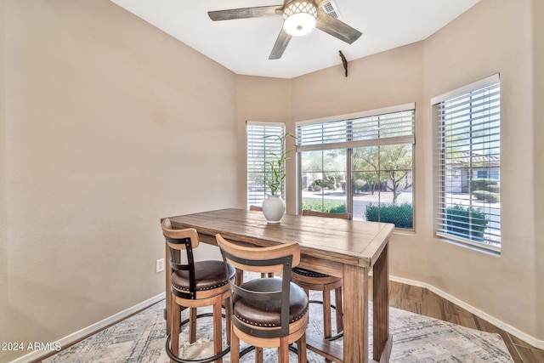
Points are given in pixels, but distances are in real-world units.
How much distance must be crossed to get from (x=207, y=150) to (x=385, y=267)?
94.9 inches

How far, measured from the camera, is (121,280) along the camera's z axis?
2.13 m

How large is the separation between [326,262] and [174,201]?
2.04m

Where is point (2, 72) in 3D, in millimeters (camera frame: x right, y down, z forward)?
(-1755, -710, 1526)

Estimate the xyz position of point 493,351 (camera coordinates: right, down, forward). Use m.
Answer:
(1.61, 1.24, 1.71)

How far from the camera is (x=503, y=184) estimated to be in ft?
6.54

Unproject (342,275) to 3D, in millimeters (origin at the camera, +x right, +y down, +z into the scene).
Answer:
(334, 441, 1103)

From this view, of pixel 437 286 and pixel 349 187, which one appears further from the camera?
pixel 349 187

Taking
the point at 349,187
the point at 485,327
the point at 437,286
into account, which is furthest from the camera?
the point at 349,187

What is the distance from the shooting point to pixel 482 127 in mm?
2191

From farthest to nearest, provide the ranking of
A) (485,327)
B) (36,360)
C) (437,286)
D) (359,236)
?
(437,286), (485,327), (36,360), (359,236)

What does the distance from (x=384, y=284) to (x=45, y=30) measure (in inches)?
120

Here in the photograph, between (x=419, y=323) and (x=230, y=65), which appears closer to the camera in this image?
(x=419, y=323)

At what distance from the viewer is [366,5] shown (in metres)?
2.13

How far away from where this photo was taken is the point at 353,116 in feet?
10.3

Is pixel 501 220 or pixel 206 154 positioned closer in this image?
pixel 501 220

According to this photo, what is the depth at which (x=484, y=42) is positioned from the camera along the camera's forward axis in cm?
212

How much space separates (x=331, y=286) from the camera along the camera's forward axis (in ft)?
5.32

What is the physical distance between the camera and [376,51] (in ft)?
9.59

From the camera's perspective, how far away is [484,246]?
217cm

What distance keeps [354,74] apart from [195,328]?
3340 millimetres

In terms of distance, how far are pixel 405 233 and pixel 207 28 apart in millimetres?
3263

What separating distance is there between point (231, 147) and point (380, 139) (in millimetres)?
2024
